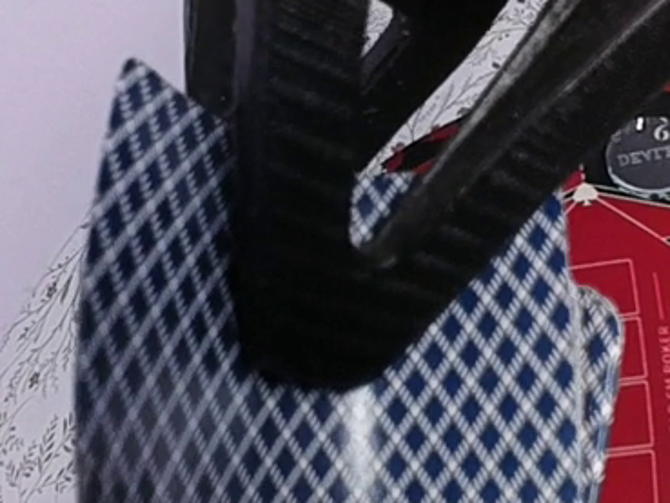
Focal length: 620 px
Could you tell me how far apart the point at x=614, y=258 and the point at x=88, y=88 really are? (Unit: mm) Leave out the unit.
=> 484
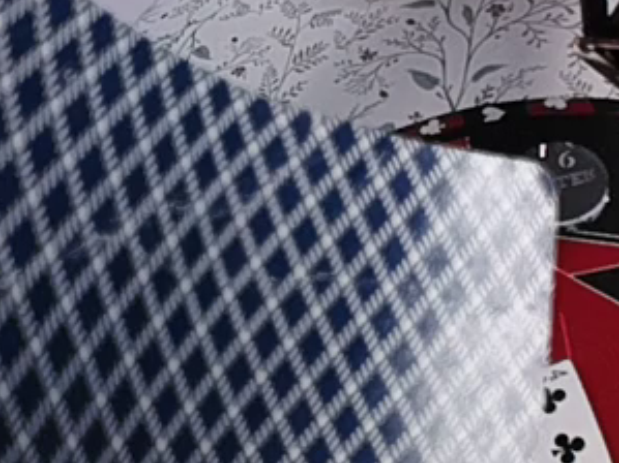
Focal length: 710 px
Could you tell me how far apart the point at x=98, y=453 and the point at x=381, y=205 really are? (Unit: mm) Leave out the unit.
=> 32
